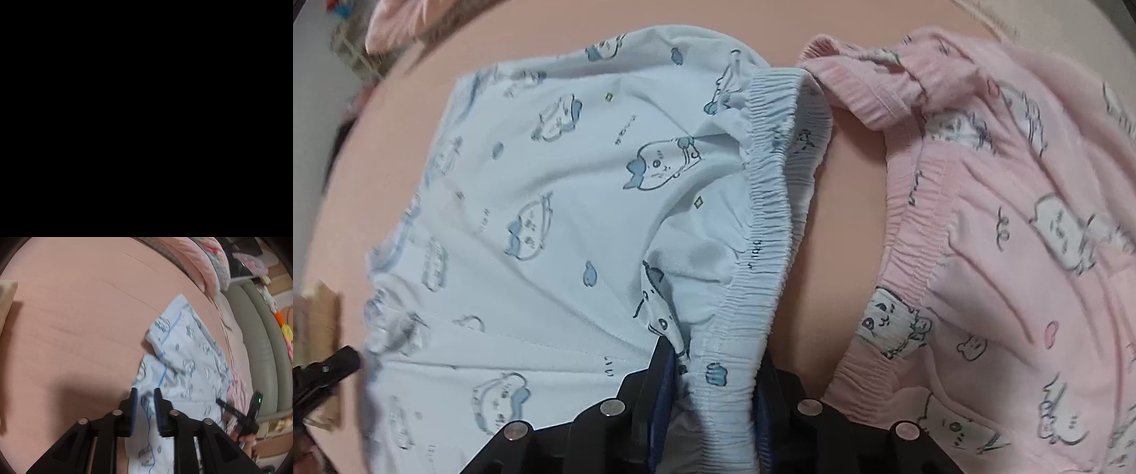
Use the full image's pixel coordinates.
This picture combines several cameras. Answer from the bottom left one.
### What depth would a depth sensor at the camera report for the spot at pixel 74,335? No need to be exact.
13 centimetres.

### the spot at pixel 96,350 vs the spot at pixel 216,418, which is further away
The spot at pixel 216,418.

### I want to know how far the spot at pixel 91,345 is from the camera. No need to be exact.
14 centimetres.

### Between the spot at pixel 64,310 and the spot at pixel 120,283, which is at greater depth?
The spot at pixel 120,283.

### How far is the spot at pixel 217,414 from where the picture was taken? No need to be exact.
27 centimetres.

